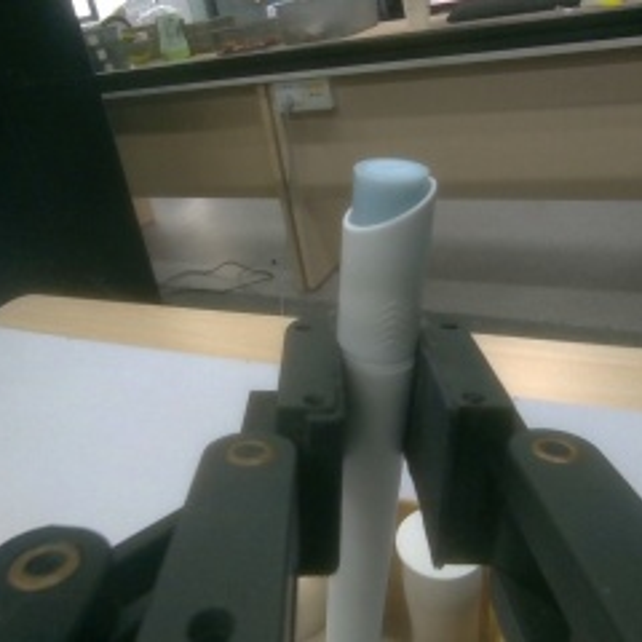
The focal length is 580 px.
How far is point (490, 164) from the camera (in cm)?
151.1
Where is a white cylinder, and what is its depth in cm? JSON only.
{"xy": [440, 589], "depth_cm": 16.5}
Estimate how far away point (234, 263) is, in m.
2.29
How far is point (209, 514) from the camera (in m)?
0.06
